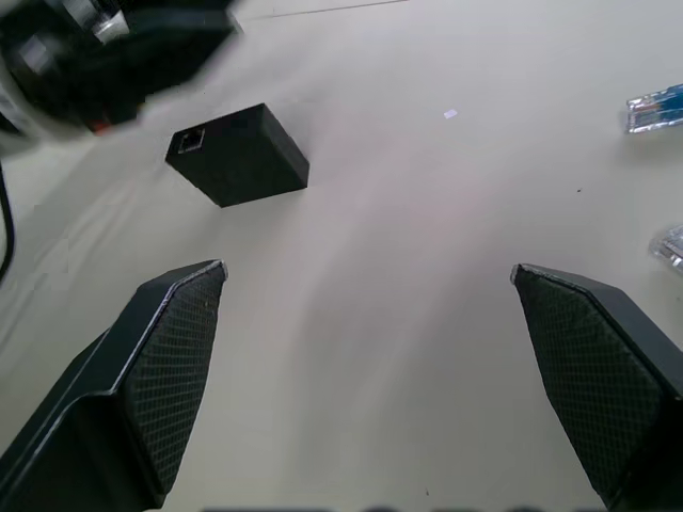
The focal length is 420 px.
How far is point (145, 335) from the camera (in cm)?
6.4
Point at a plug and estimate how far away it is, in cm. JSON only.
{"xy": [656, 106], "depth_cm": 14.1}
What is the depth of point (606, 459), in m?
0.07
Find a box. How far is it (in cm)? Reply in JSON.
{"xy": [239, 156], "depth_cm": 19.7}
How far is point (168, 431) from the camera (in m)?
0.07
